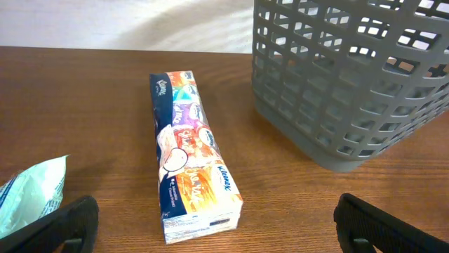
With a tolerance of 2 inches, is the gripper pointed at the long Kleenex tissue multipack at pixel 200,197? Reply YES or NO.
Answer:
NO
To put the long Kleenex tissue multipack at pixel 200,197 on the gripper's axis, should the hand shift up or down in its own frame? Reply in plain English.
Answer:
In gripper coordinates, the vertical direction toward the long Kleenex tissue multipack at pixel 200,197 is down.
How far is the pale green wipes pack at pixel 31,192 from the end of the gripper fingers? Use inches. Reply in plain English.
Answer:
The fingertips are 8.6 inches from the pale green wipes pack at pixel 31,192.
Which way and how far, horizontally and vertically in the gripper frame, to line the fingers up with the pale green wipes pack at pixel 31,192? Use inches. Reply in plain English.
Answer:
To center the pale green wipes pack at pixel 31,192 on the tool axis, the gripper moves 7.2 inches to the left and 3.0 inches down.
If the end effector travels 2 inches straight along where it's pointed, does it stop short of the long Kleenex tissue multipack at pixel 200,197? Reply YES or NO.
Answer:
YES
